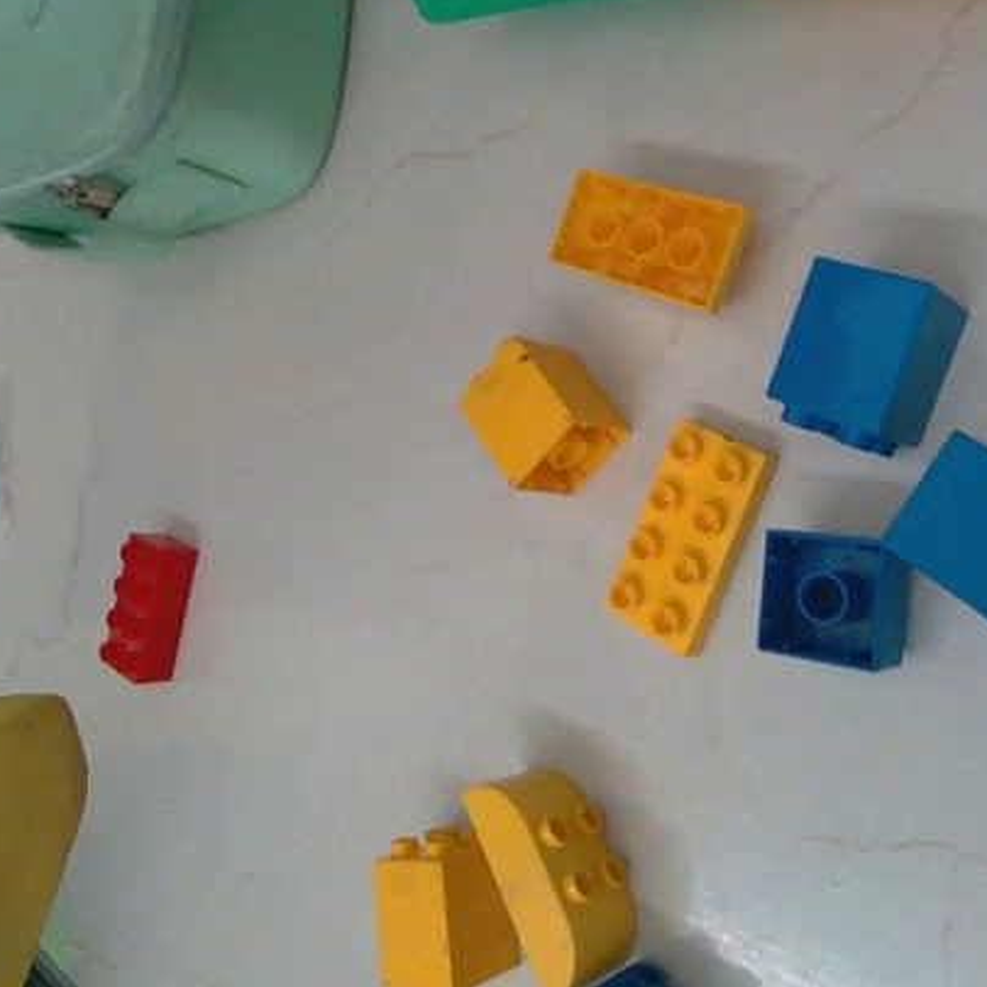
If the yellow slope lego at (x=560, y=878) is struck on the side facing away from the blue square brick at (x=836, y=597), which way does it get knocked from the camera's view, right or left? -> Right
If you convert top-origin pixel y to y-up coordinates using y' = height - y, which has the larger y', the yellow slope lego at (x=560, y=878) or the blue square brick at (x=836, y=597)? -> The blue square brick
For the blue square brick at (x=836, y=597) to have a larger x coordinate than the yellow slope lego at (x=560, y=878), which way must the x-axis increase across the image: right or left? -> Right
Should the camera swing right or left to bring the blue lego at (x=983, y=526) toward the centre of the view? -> Right
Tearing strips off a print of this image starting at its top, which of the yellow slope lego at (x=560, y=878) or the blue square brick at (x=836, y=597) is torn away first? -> The blue square brick
